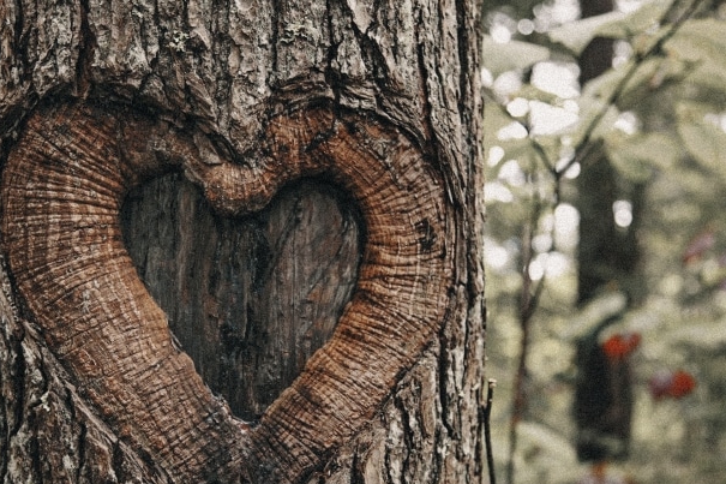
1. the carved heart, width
about 26.0 cm
